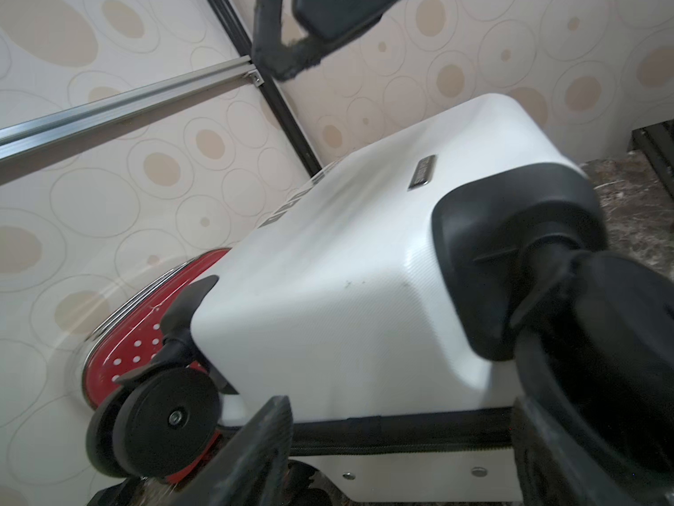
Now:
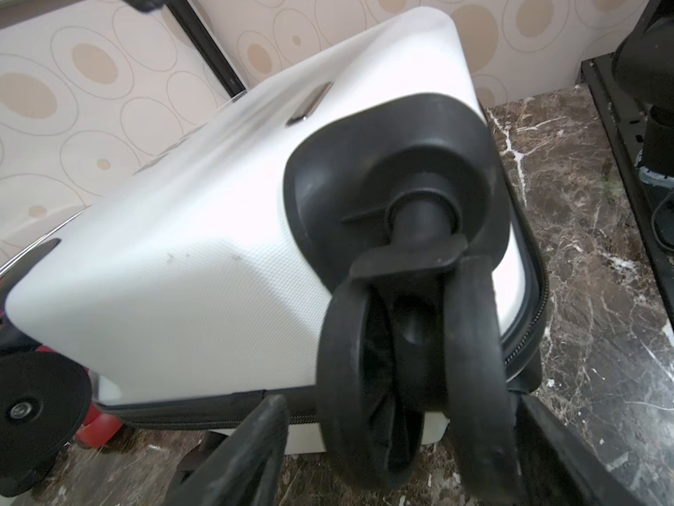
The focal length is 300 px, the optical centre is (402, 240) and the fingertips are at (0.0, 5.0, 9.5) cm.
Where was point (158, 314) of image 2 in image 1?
[314, 333]
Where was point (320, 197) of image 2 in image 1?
[460, 241]
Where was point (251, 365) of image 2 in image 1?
[376, 389]
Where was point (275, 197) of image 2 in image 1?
[427, 240]
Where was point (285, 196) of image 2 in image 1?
[434, 240]
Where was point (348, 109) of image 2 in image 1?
[473, 175]
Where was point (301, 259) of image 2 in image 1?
[445, 290]
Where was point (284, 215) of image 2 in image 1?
[435, 254]
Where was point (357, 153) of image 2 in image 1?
[493, 207]
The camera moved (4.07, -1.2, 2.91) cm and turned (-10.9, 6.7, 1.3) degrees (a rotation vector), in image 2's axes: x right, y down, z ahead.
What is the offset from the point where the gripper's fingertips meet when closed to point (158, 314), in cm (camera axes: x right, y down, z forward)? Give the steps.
Same point in image 1: (314, 333)
Lens distortion: small
With the camera's turn undone = (314, 333) rotated by (10.9, -6.7, -1.3) degrees = (280, 278)
Disparity in x = 280 - 158 = 122 px
Pixels from centre = 280 - 402 = -122 px
Depth = (focal length · move right - pixels from centre · move ahead) / disparity = (300 · 4.07 - (-122) · 2.91) / 122 = (1221 - (-355.02)) / 122 = 1576.02 / 122 = 12.9 cm
Right of the camera ≈ -10.5 cm
Down from the camera ≈ 3.0 cm
From the fingertips = (right, down, depth) - fingertips = (-10.5, 3.0, 12.9) - (0.0, 5.0, 9.5) = (-10.5, -2.0, 3.4) cm
Is that point where the fingertips would close? no
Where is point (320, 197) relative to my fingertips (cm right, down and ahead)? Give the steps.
Same point in image 1: (460, 241)
Lens distortion: small
With the camera's turn undone = (460, 241) rotated by (10.9, -6.7, -1.3) degrees = (424, 183)
Disparity in x = 424 - 320 = 104 px
Pixels from centre = 424 - 402 = 22 px
Depth = (focal length · move right - pixels from centre · move ahead) / disparity = (300 · 4.07 - 22 · 2.91) / 104 = (1221 - 64.02) / 104 = 1156.98 / 104 = 11.1 cm
Right of the camera = (x - centre x) · depth / focal length = (320 - 402) · 11.1 / 300 = -3.0 cm
Down from the camera = (y - centre y) · depth / focal length = (197 - 240) · 11.1 / 300 = -1.6 cm
From the fingertips = (right, down, depth) - fingertips = (-3.0, -1.6, 11.1) - (0.0, 5.0, 9.5) = (-3.0, -6.6, 1.6) cm
Is that point where the fingertips would close? no
